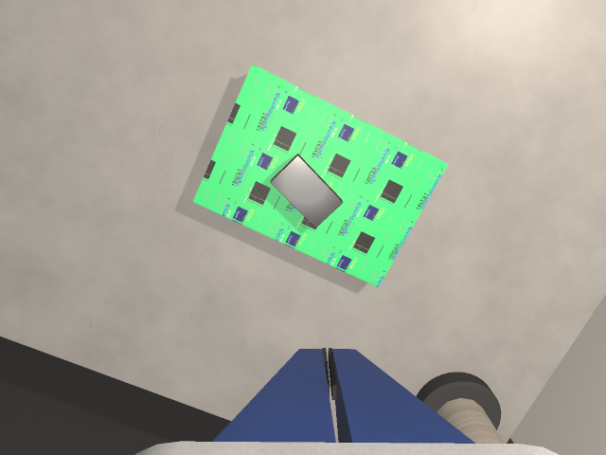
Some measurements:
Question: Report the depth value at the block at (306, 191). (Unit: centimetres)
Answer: approximately 36.8 cm

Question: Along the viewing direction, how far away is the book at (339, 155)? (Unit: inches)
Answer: approximately 14.9 in

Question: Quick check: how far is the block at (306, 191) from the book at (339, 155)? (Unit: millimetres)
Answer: approximately 44 mm

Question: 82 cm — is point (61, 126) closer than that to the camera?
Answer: yes

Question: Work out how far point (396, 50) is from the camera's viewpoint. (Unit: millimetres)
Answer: approximately 382 mm

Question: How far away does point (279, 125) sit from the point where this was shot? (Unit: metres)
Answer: approximately 0.371 m

